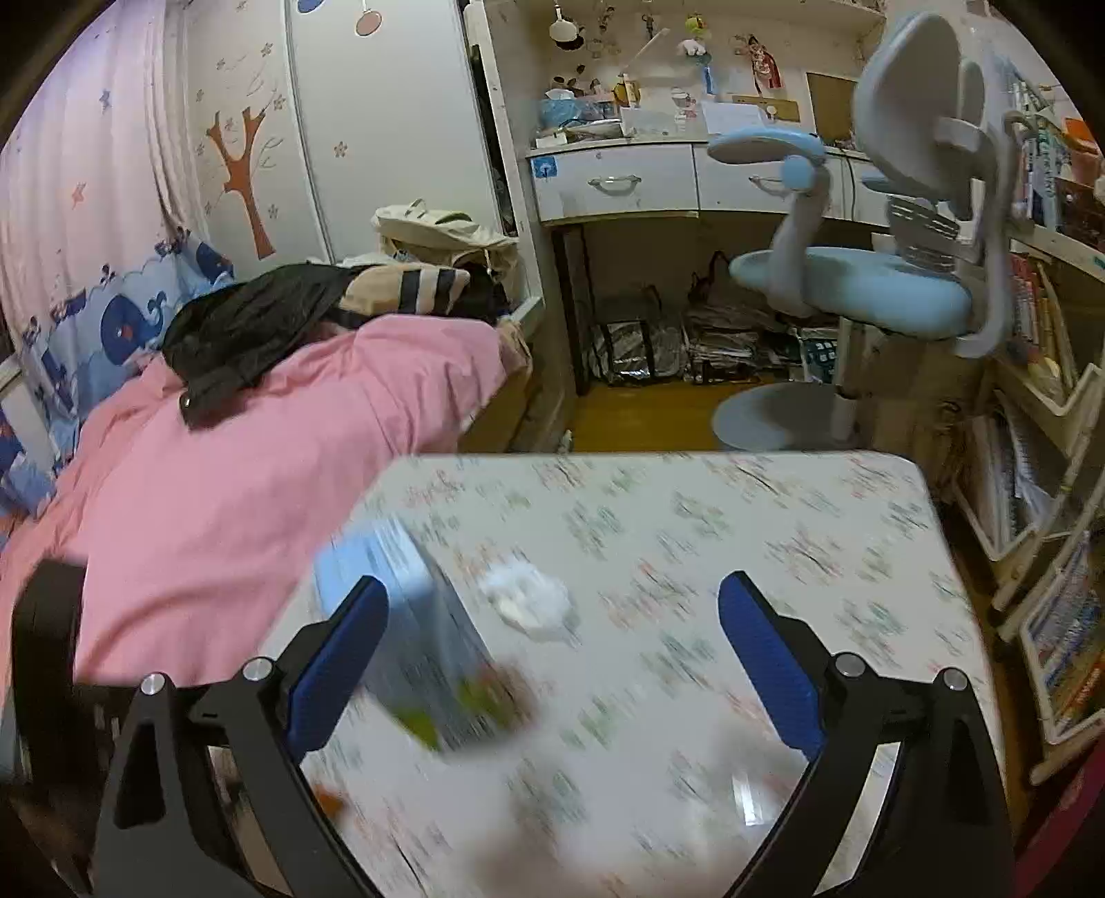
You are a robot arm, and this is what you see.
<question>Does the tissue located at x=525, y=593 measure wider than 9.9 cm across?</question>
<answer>no</answer>
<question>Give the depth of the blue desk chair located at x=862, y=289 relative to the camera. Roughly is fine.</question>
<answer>about 40 cm</answer>
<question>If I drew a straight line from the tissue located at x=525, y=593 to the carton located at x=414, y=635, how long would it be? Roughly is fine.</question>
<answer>about 12 cm</answer>
